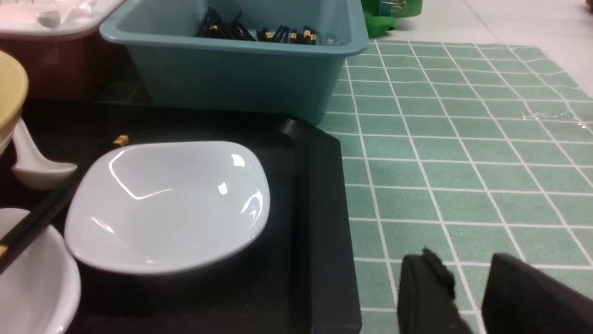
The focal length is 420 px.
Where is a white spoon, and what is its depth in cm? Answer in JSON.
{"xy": [37, 162], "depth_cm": 31.0}
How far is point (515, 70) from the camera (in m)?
0.581
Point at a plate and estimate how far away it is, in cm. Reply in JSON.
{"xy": [171, 204], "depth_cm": 30.6}
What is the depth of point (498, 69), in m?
0.577
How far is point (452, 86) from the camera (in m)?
0.528
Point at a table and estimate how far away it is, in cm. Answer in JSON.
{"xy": [463, 176], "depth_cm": 37.6}
